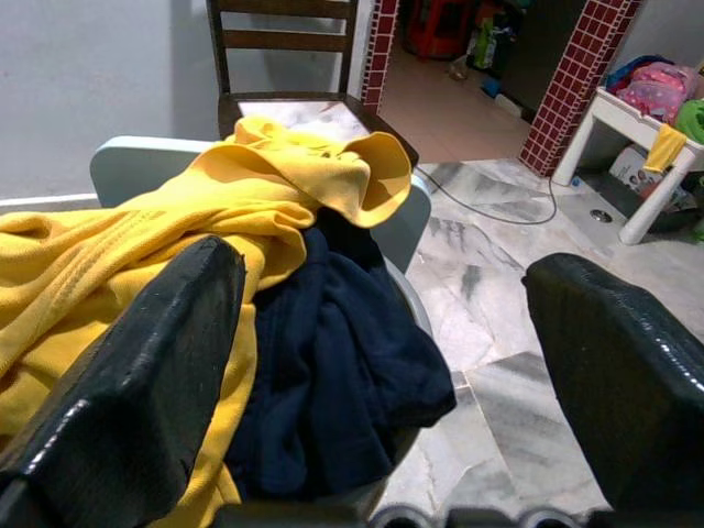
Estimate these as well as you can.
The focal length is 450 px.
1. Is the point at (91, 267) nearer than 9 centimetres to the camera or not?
no
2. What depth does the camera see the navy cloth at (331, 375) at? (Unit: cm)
25.1
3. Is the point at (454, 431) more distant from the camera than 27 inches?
yes
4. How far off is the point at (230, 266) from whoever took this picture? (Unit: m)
0.095
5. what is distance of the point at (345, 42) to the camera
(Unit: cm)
113.4
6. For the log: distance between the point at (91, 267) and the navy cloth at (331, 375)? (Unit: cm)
13.4
